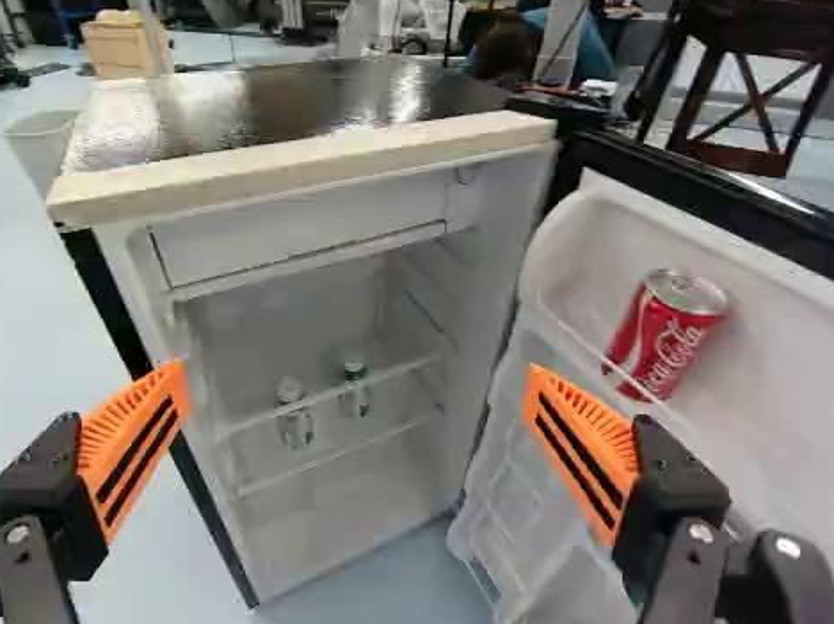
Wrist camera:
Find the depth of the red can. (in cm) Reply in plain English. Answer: Depth: 31.5 cm.
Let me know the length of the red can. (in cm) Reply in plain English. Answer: Maybe 10.9 cm.
